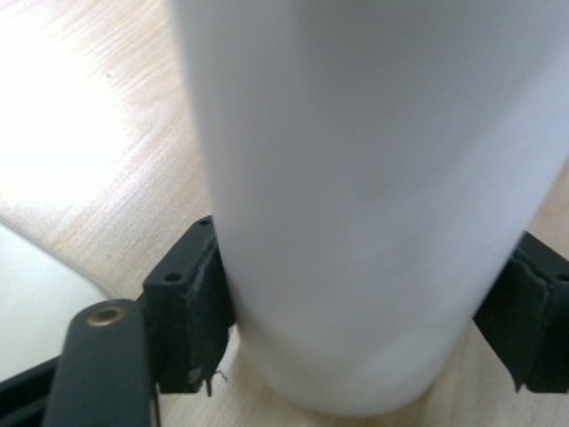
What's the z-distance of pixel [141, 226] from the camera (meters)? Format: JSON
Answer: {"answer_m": 0.148}
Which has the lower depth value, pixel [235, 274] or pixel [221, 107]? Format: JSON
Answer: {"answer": "pixel [221, 107]"}
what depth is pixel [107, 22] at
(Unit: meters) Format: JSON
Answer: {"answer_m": 0.237}
